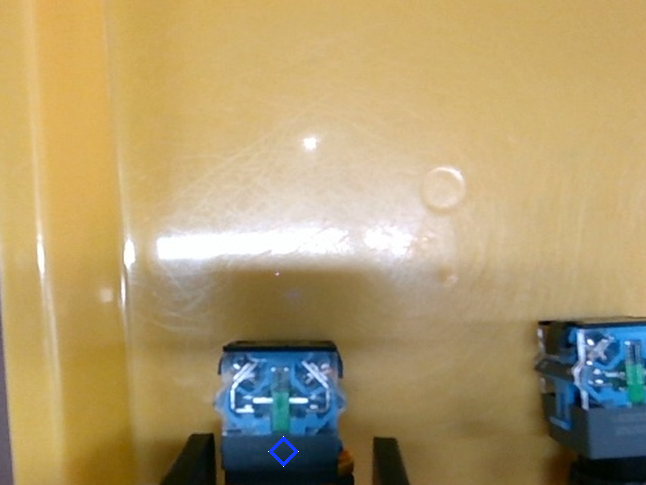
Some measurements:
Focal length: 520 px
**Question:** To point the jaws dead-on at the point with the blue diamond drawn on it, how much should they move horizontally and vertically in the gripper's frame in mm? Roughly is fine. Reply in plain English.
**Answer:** To point right at the point with the blue diamond drawn on it, I need to shift 2 mm to the left and 14 mm up.

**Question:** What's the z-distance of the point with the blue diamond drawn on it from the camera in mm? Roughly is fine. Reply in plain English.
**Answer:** From the viewpoint of this photo, the point with the blue diamond drawn on it is 143 mm away.

